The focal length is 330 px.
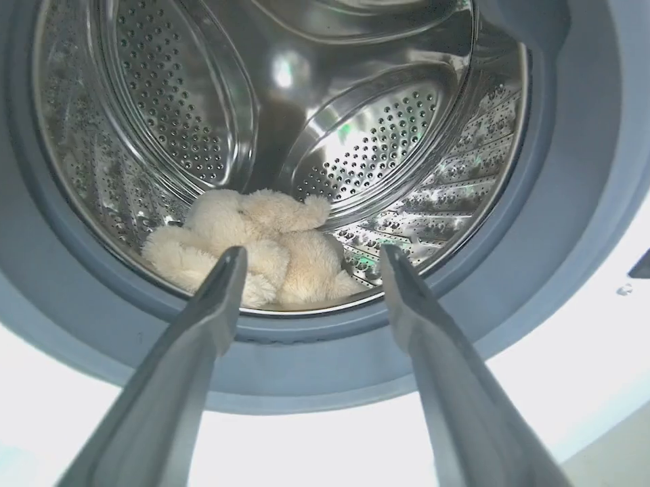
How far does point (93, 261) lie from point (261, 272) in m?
0.140

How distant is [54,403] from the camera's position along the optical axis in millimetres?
229

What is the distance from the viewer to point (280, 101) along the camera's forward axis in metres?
0.478

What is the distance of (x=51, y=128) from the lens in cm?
20.0

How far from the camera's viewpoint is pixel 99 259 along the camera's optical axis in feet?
0.762

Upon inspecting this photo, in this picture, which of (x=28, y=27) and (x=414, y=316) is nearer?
(x=414, y=316)

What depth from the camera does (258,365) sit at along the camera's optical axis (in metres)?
0.258

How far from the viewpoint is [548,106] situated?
0.164 meters

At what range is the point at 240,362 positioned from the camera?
0.847ft

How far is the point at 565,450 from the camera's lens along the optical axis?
295mm

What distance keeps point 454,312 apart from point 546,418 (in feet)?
0.370

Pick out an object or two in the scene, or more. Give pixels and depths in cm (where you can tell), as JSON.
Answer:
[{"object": "gasket", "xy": [578, 222], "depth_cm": 16.2}, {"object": "plush laundry", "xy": [252, 243]}]

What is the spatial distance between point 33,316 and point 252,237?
18.6cm

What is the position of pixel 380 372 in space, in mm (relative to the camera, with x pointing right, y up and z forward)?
(39, -94, 242)

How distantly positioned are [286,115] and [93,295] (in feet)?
1.212

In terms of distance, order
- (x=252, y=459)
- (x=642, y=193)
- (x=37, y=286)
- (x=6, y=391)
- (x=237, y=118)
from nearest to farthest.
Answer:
(x=642, y=193) → (x=37, y=286) → (x=6, y=391) → (x=252, y=459) → (x=237, y=118)

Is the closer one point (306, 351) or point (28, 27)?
point (28, 27)

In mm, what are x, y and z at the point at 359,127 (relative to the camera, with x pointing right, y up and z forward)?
(51, 184, 519)
